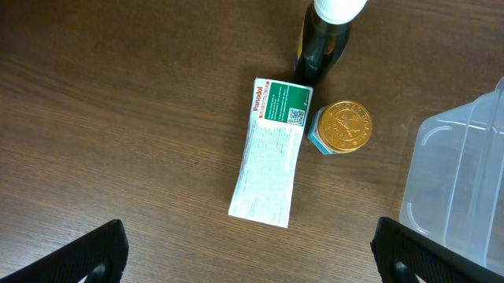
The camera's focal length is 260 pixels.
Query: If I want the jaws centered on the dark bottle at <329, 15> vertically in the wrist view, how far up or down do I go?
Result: up: 7.4 cm
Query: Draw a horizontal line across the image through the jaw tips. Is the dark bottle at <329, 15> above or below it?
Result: above
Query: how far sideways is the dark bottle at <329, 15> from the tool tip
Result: right: 4.6 cm
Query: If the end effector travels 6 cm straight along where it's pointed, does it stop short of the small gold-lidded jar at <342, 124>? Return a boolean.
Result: true
